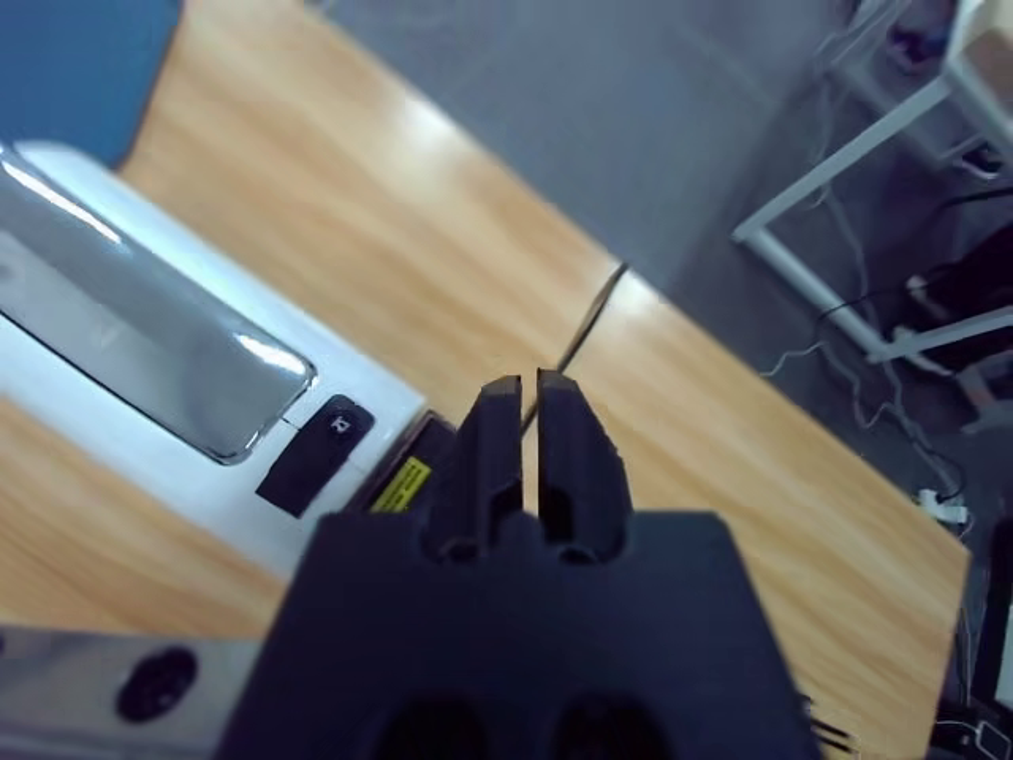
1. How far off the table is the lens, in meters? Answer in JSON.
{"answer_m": 0.420}
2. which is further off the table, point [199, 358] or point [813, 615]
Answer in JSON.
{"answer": "point [199, 358]"}
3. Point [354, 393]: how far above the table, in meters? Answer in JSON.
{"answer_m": 0.216}
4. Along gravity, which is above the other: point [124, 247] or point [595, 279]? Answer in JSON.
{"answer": "point [124, 247]"}
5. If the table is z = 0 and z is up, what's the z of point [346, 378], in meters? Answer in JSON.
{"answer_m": 0.215}
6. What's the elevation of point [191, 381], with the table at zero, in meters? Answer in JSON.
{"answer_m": 0.218}
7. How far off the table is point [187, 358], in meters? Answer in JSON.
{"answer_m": 0.218}
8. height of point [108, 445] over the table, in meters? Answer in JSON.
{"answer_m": 0.205}
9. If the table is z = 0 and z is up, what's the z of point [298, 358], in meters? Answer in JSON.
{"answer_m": 0.217}
